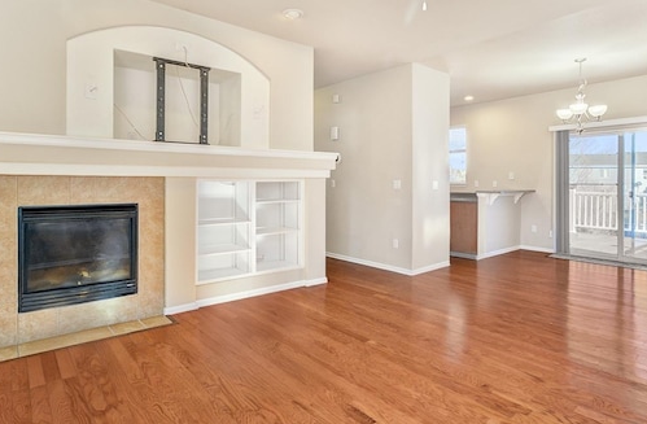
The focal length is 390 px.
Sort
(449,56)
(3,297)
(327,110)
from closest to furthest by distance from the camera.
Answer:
(3,297)
(449,56)
(327,110)

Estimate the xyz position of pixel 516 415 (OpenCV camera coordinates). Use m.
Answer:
(0.98, 1.03, 1.99)

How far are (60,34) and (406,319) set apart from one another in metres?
3.58

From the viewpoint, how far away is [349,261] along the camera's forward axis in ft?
19.3

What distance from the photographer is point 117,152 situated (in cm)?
312

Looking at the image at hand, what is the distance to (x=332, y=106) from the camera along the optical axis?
241 inches

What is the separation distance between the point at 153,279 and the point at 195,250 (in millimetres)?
419

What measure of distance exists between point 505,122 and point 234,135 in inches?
210

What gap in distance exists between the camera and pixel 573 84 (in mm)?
5985

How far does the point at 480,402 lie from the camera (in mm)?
2116

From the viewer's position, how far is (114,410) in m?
2.09

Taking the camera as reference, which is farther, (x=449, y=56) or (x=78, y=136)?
(x=449, y=56)

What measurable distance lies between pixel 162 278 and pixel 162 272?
5 cm

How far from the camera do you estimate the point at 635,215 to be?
5.68 meters

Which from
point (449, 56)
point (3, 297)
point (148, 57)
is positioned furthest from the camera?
point (449, 56)

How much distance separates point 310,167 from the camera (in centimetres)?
434

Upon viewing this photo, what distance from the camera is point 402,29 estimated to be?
151 inches

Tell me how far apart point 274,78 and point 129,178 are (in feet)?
5.90

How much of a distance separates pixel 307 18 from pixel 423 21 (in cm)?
109

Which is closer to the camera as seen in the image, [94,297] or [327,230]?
[94,297]

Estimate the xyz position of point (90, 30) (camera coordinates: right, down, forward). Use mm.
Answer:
(-1843, -1441, 3116)

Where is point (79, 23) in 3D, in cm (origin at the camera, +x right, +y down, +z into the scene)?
(-190, -147, 307)

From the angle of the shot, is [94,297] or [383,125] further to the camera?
[383,125]
